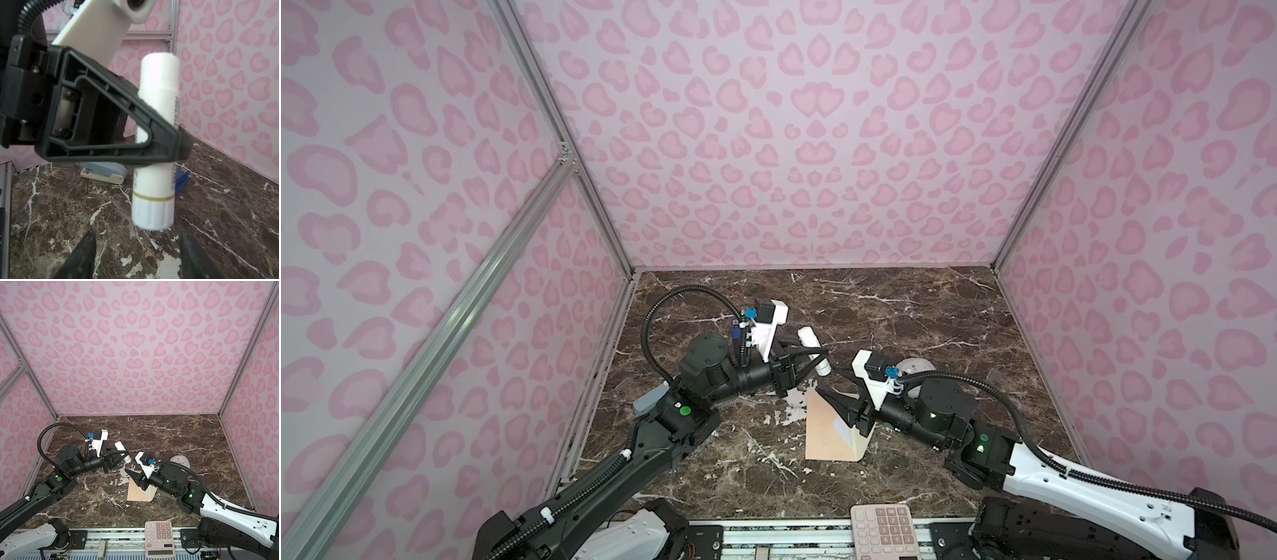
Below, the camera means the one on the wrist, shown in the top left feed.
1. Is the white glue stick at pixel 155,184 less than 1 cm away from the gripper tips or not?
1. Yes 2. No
2.
